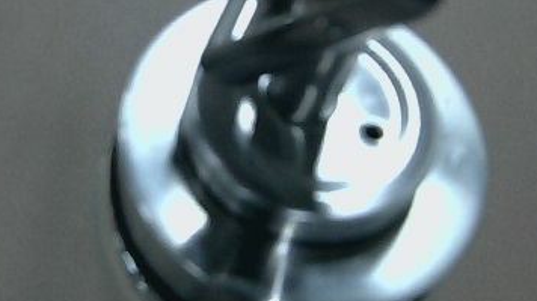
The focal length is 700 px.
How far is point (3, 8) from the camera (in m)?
0.300
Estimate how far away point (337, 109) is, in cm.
9.0
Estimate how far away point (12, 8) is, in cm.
30.0
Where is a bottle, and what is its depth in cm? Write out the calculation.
Pixel: (296, 194)
Endpoints: (150, 44), (444, 273)
Size in the image = sqrt((444 - 150)**2 + (273 - 44)**2) = 373 px
Physical size ~ 5.0 cm
Distance from the camera = focal length * physical size / size in the image = 700 * 5.0 / 373 = 9.4 cm
